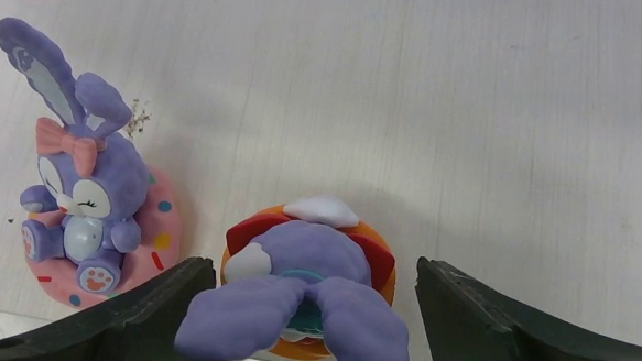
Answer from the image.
The bunny at (95, 175) is on the left or the right of the end effector?
left
Camera-to-bunny at (95, 175) range?
13.5 cm
